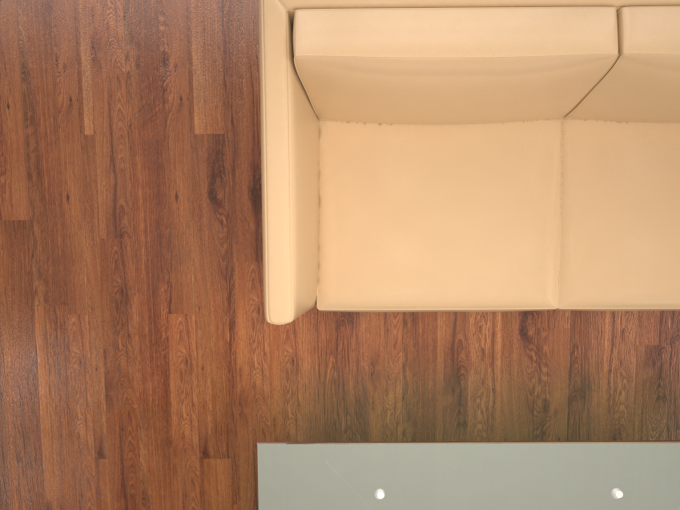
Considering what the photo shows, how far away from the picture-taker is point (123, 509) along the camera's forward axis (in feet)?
8.66

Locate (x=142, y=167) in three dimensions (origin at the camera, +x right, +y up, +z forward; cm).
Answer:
(-72, 32, 262)

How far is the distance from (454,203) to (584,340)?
2.80 ft

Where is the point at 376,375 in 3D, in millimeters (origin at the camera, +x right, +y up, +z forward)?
(139, -455, 2631)

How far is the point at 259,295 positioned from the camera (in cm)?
263

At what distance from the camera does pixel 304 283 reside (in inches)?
77.4

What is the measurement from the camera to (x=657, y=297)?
221cm

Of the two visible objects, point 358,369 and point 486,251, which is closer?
point 486,251

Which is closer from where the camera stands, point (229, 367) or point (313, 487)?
point (313, 487)

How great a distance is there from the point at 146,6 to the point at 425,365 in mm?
1643

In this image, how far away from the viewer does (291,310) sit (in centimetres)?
184

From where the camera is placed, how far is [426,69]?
181 cm

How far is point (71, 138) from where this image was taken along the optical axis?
2.62 m

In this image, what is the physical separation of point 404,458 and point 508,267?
2.21 ft

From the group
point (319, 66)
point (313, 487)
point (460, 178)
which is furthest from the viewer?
point (460, 178)

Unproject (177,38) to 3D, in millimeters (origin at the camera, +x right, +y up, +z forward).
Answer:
(-581, 769, 2613)

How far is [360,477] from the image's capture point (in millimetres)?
2074

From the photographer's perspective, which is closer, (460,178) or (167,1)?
(460,178)

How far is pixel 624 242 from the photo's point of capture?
7.23ft

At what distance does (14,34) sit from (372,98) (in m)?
1.45

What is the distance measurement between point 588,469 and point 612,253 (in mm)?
666

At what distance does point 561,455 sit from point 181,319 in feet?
4.66

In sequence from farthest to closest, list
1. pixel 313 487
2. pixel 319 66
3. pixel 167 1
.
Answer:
pixel 167 1 → pixel 313 487 → pixel 319 66
